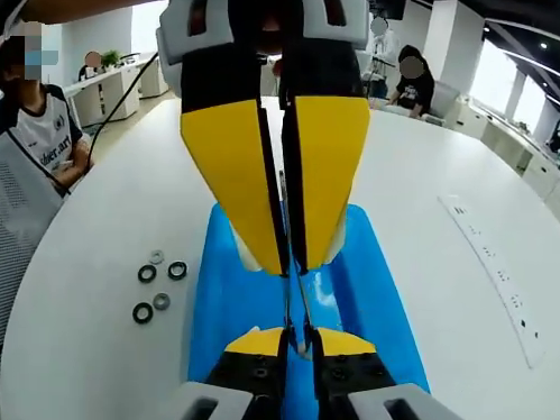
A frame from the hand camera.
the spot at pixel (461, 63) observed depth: 249 centimeters
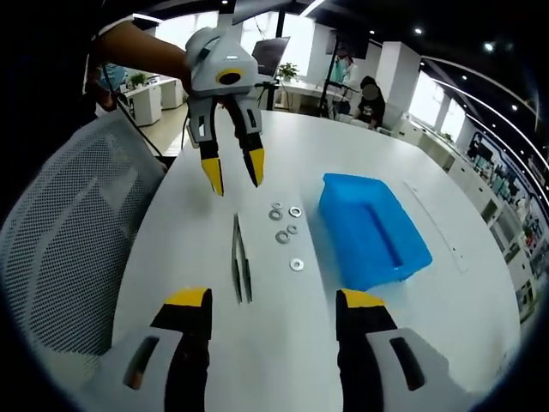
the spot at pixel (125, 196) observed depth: 20 centimeters
